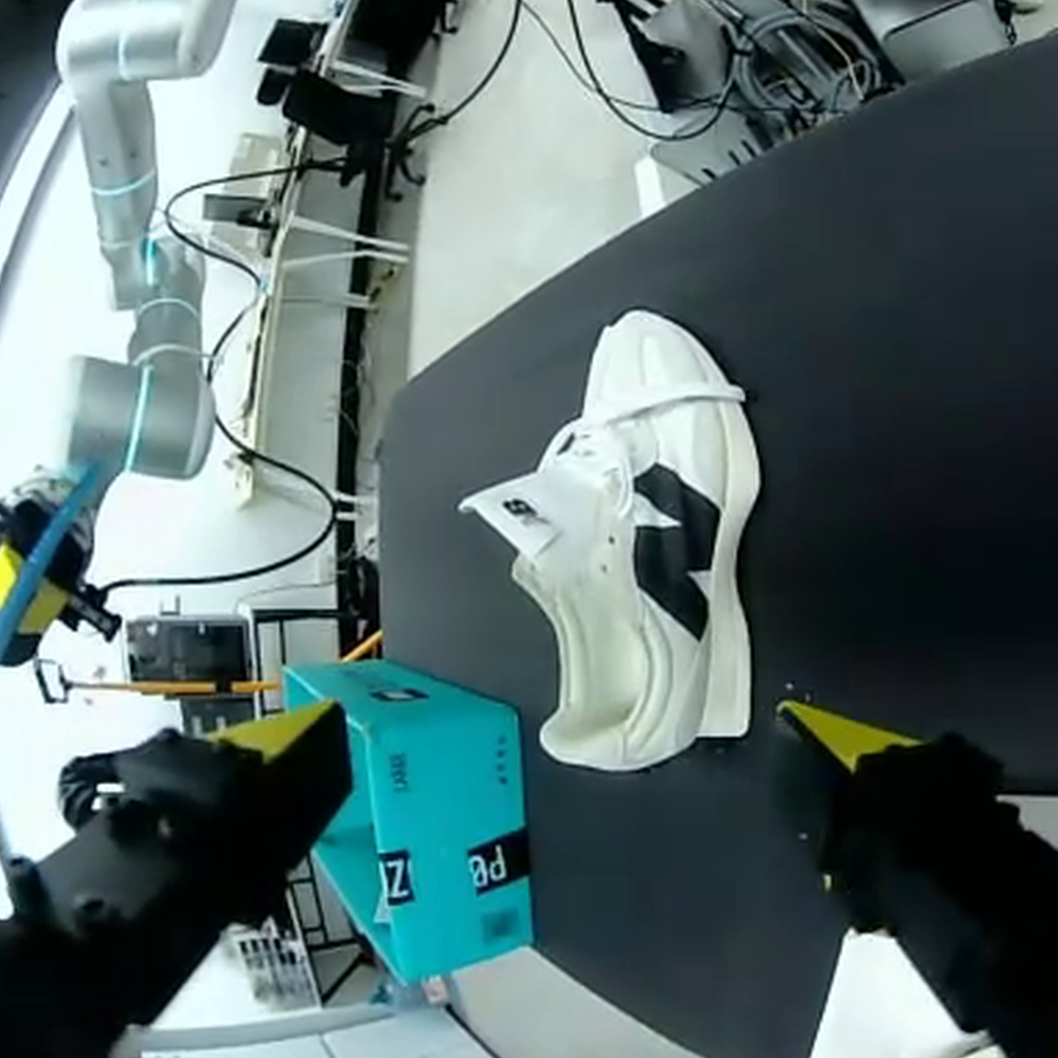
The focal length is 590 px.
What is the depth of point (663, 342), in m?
0.35
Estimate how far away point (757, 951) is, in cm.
30.0
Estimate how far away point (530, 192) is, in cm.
198.9
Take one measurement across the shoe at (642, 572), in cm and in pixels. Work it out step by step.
Real size ≈ 21.4 cm
Edge pixels: (584, 402), (698, 734)
Apparent size = √((698 − 584)² + (734 − 402)²) = 351 px
